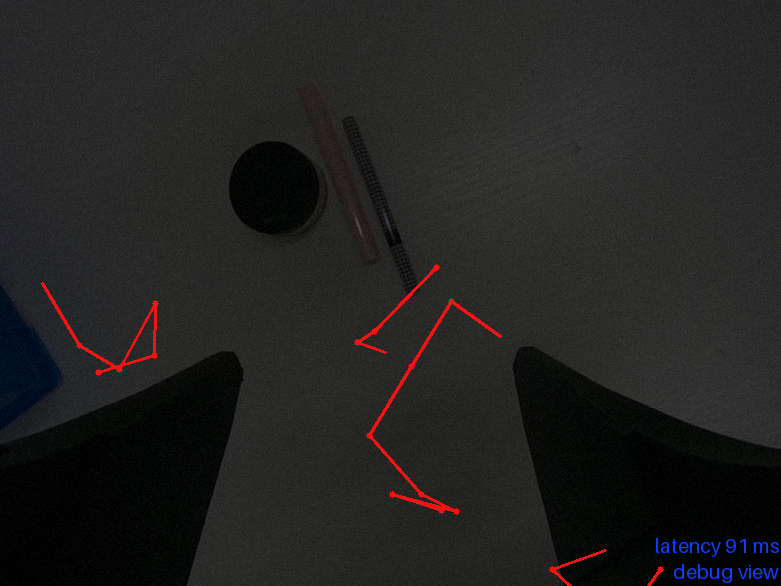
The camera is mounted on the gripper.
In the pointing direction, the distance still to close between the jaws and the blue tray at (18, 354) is 122 millimeters.
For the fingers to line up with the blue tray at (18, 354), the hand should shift 282 millimeters to the left.
